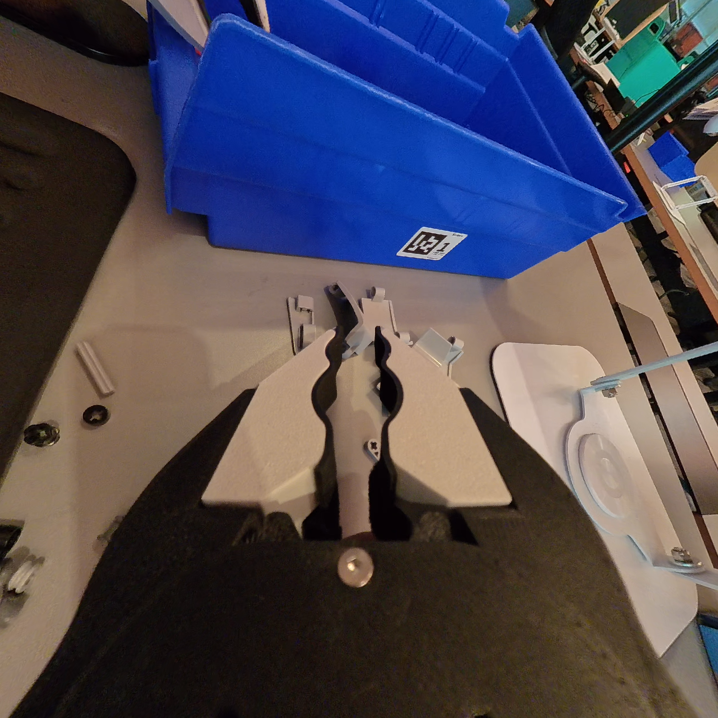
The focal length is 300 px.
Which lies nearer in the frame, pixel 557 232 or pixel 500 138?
pixel 557 232

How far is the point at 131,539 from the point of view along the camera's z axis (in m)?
0.056

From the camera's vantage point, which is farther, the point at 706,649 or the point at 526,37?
the point at 526,37

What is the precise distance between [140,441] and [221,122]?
0.121 metres

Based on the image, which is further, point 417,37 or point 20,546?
point 417,37

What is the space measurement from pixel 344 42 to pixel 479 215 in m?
0.199

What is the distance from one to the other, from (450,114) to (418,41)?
0.257 ft

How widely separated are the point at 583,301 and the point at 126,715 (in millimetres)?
452

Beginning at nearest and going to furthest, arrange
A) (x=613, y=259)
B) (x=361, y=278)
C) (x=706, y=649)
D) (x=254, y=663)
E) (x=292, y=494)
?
(x=254, y=663)
(x=292, y=494)
(x=361, y=278)
(x=706, y=649)
(x=613, y=259)

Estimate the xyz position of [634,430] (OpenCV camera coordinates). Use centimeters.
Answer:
(27.7, 7.2, 30.3)

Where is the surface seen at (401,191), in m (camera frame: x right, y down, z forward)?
(0.021, -0.082, 0.148)

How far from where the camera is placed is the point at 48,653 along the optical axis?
0.092 m

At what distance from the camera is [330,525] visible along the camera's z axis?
14.1 cm

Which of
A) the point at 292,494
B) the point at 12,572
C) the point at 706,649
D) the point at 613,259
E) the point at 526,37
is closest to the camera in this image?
the point at 292,494

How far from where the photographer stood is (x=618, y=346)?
356 mm

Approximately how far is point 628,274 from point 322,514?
58.5cm

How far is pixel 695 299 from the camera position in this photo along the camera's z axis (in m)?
1.275

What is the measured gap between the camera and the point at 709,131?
164mm

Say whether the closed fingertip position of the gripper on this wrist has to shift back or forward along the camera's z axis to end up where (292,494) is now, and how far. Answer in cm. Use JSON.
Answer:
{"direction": "back", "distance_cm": 8.7}

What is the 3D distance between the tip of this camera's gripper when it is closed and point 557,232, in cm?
17.4

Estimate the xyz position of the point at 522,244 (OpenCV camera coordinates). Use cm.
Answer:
(12.3, -8.6, 22.6)

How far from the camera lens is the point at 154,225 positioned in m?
0.155

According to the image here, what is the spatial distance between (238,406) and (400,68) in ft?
1.102

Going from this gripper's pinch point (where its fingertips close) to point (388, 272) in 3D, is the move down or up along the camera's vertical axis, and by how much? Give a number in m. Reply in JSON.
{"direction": "up", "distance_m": 0.049}

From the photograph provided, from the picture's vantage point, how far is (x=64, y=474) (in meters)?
0.107

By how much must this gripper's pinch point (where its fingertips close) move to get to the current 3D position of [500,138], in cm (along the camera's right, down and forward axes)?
(13.7, -20.1, 14.2)

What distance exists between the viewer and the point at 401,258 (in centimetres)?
21.5
